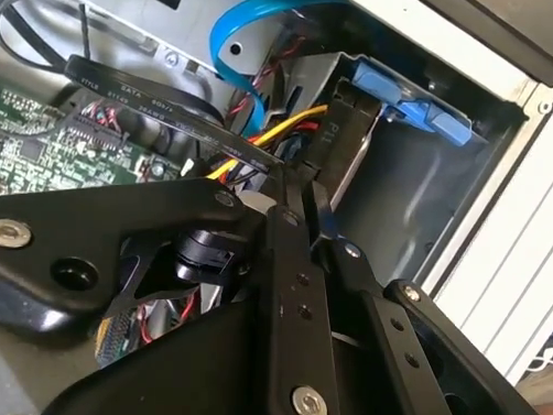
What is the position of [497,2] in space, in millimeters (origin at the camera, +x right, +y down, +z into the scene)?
(68, -63, 133)

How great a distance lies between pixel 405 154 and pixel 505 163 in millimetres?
65

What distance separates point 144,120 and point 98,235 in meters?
0.213

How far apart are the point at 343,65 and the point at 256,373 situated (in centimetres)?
10.8

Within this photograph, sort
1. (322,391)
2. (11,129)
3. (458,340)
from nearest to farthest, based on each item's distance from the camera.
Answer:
(322,391) < (458,340) < (11,129)

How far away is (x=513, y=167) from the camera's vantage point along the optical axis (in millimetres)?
154

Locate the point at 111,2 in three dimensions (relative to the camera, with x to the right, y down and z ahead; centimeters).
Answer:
(-6.7, -8.3, 17.7)

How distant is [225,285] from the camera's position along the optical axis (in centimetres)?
11.1

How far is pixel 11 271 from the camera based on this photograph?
64mm

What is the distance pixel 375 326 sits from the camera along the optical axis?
0.088 m

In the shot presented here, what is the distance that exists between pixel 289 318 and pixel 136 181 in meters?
0.223

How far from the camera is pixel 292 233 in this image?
0.357ft

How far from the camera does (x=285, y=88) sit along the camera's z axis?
18.4cm

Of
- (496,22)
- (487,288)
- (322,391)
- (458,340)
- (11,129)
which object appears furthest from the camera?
(487,288)

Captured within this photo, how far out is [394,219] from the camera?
0.204m

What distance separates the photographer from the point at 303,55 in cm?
17.9

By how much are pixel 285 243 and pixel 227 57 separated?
11.9 cm

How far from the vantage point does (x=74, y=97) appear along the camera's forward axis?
26.2cm

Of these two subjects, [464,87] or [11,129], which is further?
[11,129]

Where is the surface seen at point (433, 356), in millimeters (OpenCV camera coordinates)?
(36, 35, 100)

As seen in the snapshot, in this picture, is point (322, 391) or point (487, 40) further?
point (487, 40)

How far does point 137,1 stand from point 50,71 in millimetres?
108

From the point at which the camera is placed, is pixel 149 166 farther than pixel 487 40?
Yes
